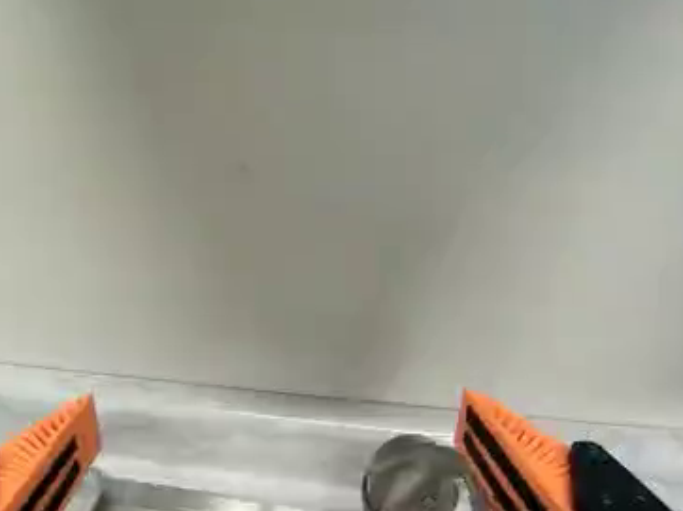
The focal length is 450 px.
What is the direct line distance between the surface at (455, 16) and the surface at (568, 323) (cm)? 20.1 cm
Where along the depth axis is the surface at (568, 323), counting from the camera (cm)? 30.8 cm
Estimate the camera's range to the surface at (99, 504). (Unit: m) 0.362 m
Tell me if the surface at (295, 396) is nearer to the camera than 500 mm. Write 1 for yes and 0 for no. 1
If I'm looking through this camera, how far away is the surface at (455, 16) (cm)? 20.6 cm
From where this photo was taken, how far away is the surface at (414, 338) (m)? 0.322 m
